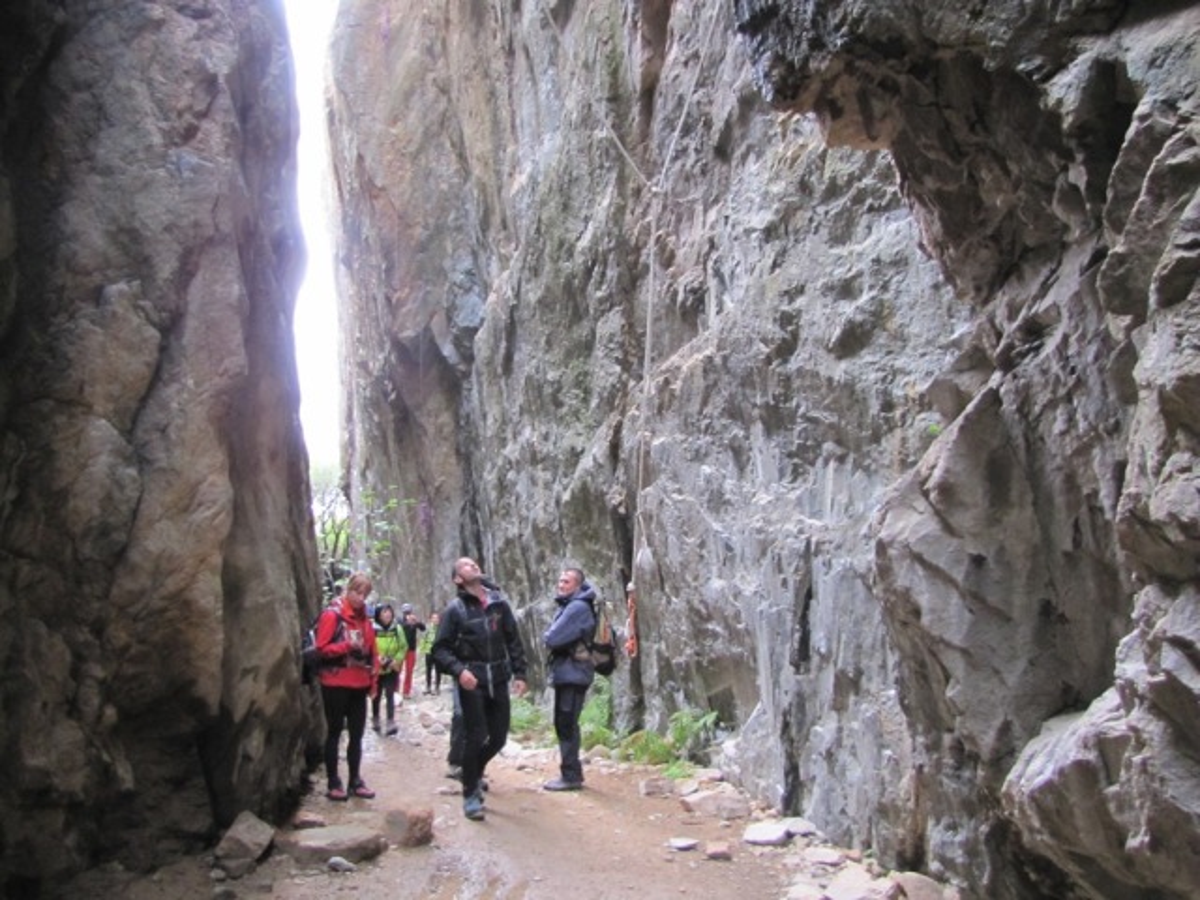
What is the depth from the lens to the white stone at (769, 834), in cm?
752.3
